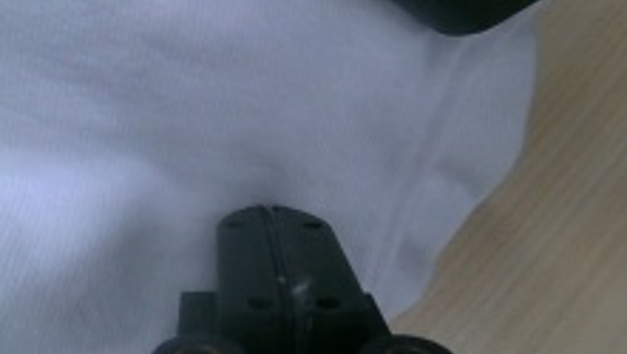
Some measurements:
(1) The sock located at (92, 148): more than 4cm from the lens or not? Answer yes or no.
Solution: Yes
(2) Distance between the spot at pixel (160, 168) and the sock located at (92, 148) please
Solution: 1.1cm
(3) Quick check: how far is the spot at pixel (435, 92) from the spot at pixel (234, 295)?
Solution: 5.3cm
